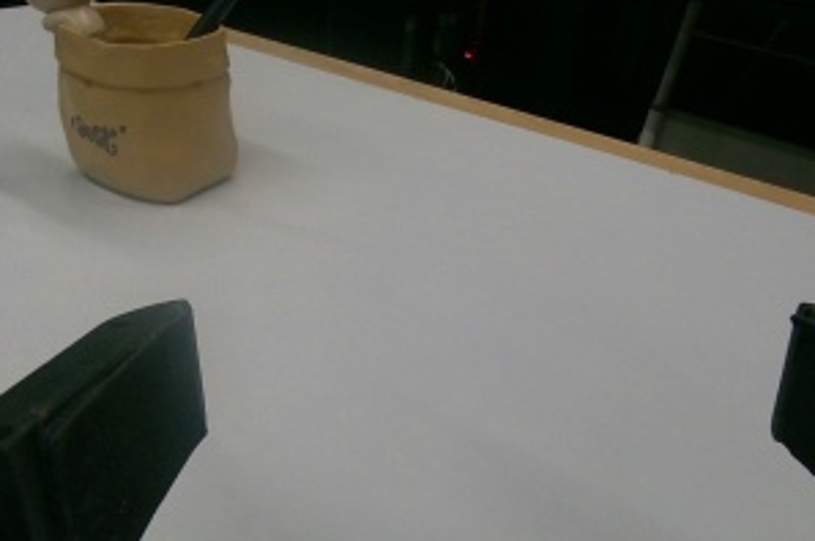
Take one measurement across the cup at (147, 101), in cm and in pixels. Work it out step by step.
Real size ~ 7.7 cm
Edge pixels: (61, 107), (228, 97)
Apparent size = sqrt((228 - 61)**2 + (107 - 97)**2) = 167 px
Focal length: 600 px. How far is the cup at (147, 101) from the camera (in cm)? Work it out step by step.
Depth = focal length * real size / apparent size = 600 * 7.7 / 167 = 27.7 cm
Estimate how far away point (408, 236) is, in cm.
29.8
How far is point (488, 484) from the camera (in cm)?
18.3
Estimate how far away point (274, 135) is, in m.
0.380
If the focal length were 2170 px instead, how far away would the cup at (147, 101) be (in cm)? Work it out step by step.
Depth = focal length * real size / apparent size = 2170 * 7.7 / 167 = 100.1 cm
